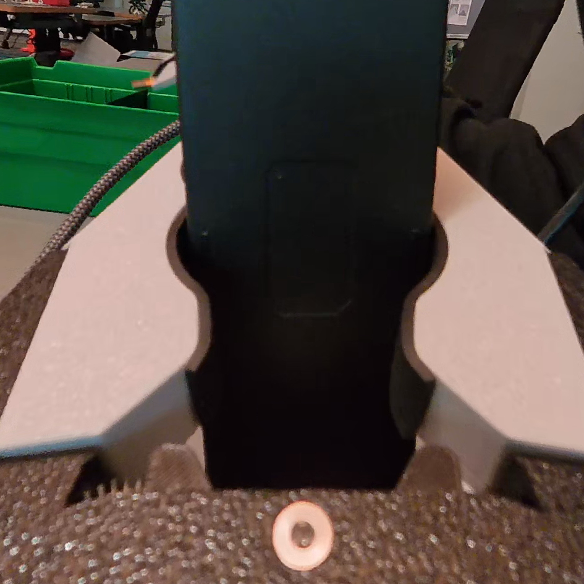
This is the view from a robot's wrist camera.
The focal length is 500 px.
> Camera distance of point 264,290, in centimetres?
9.7 cm
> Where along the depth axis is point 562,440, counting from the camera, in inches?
2.6 in
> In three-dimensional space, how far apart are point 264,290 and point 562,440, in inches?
2.1 in
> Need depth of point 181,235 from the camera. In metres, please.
0.101 m
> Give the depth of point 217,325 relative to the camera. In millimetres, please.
101 mm
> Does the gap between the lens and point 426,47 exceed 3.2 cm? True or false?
true
